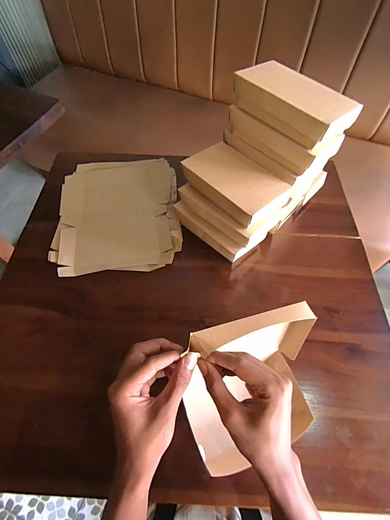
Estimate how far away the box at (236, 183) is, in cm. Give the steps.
Endpoints: (197, 153), (274, 212)
Physical span ≈ 18.3 cm
Apparent span = √((274 − 197)² + (212 − 153)²) = 97 px
Focal length ≈ 270 px
Distance from the camera = focal length × physical span / apparent span = 270 × 18.3 / 97 = 50.9 cm
